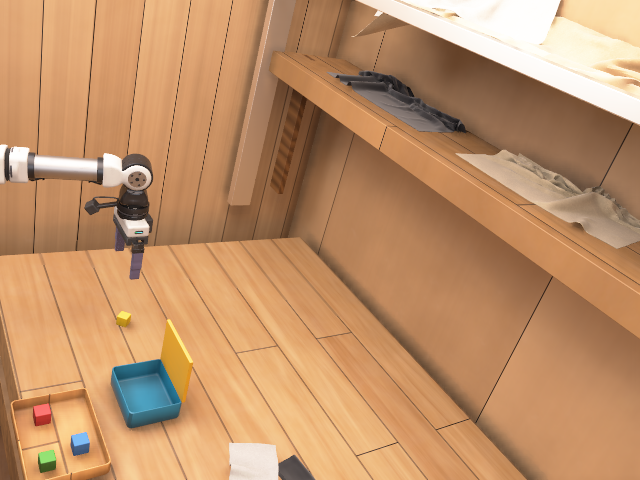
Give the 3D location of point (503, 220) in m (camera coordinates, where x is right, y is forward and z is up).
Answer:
(0.333, 1.076, 0.035)

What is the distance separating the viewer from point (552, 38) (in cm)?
124.4

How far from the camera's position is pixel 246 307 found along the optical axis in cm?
164.0

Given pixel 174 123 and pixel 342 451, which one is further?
pixel 174 123

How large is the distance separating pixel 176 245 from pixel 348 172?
585 millimetres

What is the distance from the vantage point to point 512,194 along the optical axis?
3.713 ft

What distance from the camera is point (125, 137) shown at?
5.553 ft

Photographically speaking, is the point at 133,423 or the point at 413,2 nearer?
the point at 133,423

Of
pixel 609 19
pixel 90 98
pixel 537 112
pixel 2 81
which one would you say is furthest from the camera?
pixel 90 98

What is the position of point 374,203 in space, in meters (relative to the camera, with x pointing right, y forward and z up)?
(0.165, 1.795, 0.110)

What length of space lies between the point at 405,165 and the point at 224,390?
0.646 meters

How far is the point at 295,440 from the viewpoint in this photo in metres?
1.270

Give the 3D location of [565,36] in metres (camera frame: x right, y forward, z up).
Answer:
(0.509, 1.230, 0.422)

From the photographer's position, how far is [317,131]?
6.639ft

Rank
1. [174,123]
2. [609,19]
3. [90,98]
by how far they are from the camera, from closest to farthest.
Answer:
[609,19], [90,98], [174,123]

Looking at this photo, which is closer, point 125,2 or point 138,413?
point 138,413

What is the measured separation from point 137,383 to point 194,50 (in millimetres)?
923

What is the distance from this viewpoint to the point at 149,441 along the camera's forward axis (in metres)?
1.171

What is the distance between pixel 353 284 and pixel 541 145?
78.8 cm

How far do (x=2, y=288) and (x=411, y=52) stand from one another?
1.220m

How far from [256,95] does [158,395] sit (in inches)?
36.23

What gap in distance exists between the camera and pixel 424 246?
1.628m

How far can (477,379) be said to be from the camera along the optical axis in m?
1.498
